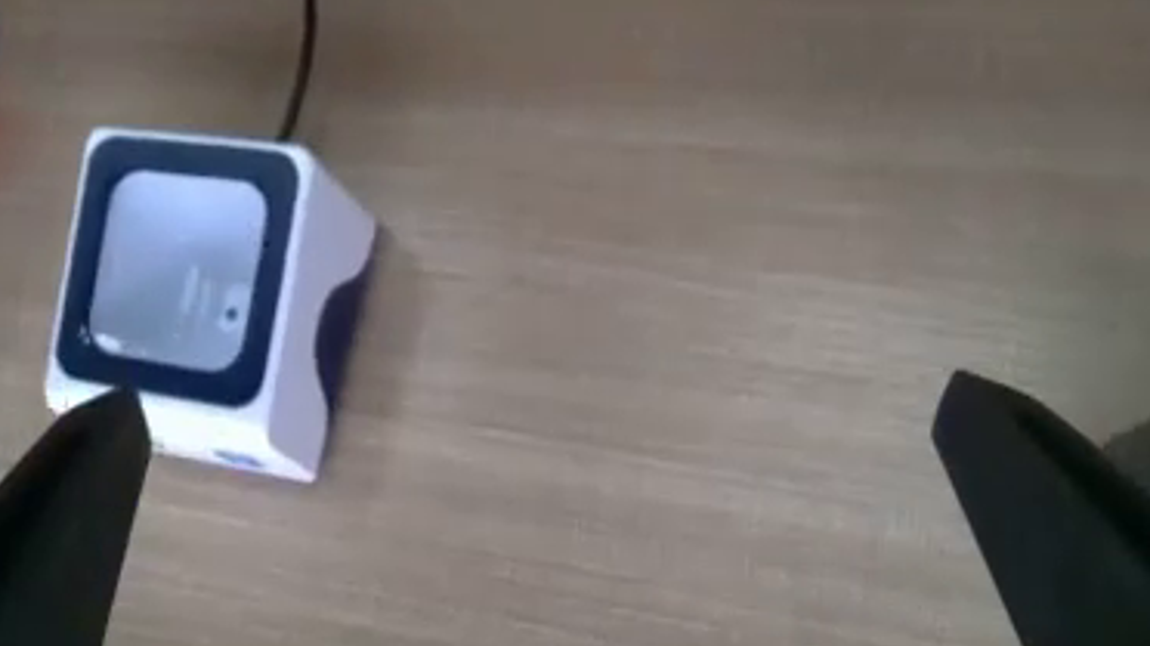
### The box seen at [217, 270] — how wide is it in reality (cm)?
Probably around 10.5 cm.

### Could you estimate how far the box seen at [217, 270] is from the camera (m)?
0.353 m from the camera.

